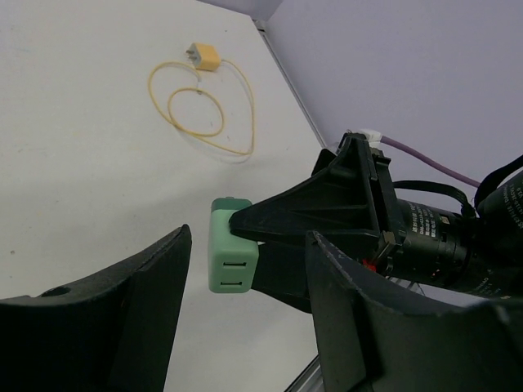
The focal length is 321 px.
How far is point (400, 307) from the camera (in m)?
0.07
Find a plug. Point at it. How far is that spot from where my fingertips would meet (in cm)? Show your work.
Where the fingertips would meet: pixel (247, 236), depth: about 14.9 cm
Plug: pixel (233, 257), depth: about 17.5 cm
Forward = object depth - fingertip depth = 17.5 - 14.9 = 2.6 cm
Right of the fingertips: about -0.9 cm
Down from the fingertips: about 1.5 cm
Distance = sqrt(forward^2 + right^2 + down^2) = sqrt(2.6^2 + (-0.9)^2 + 1.5^2) = 3.1 cm
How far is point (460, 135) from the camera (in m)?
0.62
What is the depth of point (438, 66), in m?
0.62
